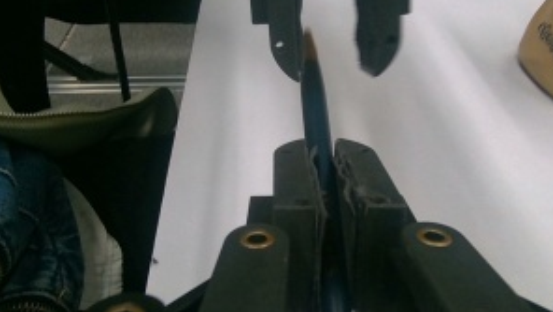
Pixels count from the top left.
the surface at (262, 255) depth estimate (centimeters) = 7
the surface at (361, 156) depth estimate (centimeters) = 10
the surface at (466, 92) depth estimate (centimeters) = 26
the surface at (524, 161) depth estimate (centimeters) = 22
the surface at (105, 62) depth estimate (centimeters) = 147
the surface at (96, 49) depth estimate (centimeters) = 153
